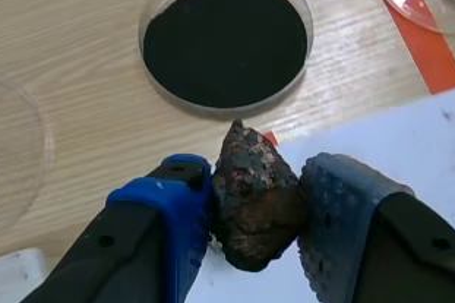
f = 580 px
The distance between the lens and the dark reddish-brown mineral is 14 cm.
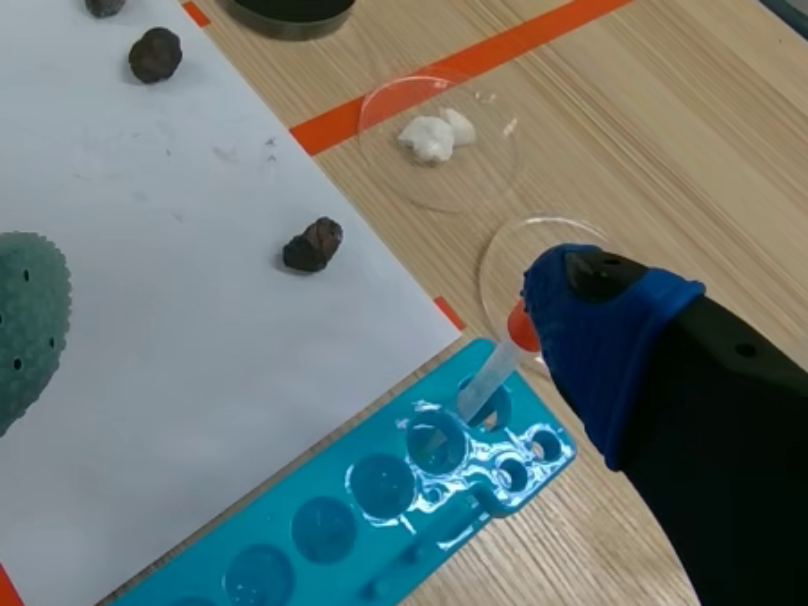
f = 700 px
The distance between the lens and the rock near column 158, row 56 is 35 cm.
